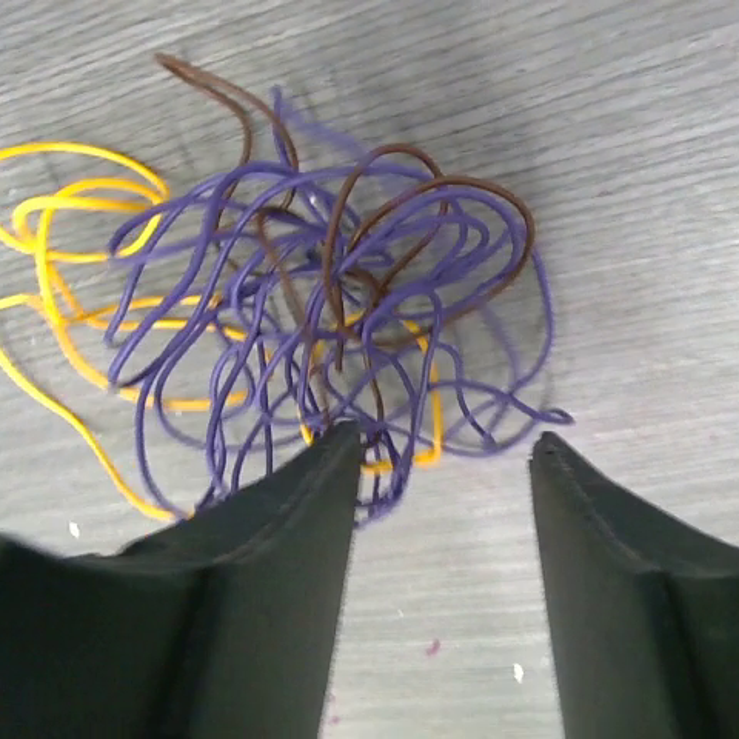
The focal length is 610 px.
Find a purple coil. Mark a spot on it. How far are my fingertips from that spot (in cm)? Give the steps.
Where the fingertips would meet: at (443, 442), depth ≈ 14.9 cm
Purple coil: at (231, 293), depth ≈ 16.9 cm
Ahead = object depth - fingertip depth = 16.9 - 14.9 = 2.0 cm
Right of the fingertips ≈ -6.0 cm
Down from the fingertips ≈ -3.9 cm
Straight-line distance = √(ahead² + right² + down²) = √(2.0² + (-6.0)² + (-3.9)²) = 7.4 cm
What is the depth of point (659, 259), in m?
0.160
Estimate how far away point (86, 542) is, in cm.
24.0
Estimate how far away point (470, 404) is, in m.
0.187
